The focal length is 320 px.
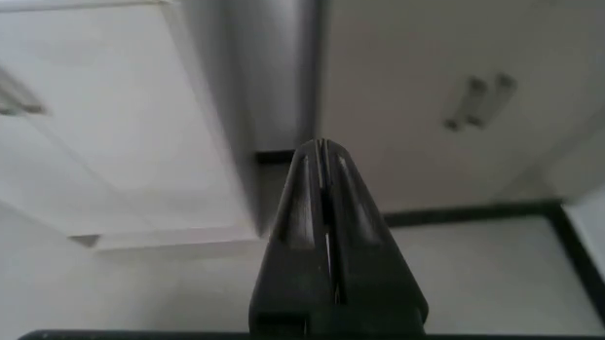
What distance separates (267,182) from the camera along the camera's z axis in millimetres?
1132

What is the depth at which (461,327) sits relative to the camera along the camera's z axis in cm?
100.9

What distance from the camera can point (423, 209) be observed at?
1.13 m

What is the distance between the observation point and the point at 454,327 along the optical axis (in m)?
1.01

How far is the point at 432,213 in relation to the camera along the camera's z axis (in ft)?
3.85

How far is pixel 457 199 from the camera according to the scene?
1059mm
